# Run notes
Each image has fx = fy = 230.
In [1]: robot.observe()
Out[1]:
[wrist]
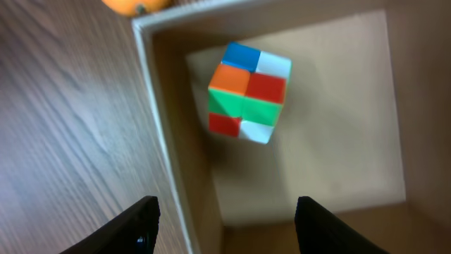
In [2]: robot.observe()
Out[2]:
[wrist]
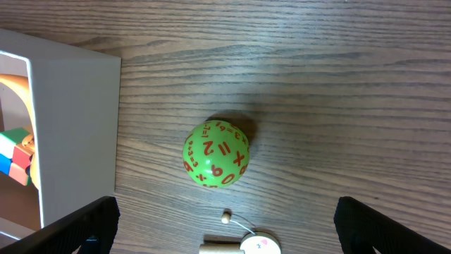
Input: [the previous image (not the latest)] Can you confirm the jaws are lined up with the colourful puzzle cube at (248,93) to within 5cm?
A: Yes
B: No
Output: A
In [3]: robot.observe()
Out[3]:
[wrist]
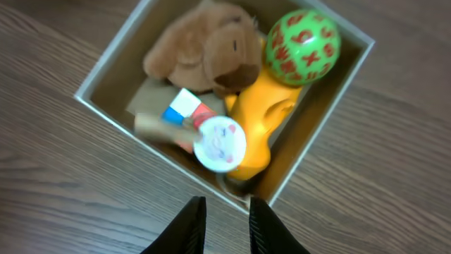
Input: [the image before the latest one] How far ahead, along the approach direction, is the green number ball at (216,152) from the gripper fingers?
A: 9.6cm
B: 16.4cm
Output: A
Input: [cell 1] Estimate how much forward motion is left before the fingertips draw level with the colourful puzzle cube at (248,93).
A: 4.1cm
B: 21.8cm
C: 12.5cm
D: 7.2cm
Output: D
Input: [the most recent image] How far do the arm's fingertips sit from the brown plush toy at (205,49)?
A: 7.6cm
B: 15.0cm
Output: B
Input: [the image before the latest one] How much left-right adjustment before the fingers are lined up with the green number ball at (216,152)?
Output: Left: 0.6cm.
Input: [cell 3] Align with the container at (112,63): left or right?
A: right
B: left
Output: B
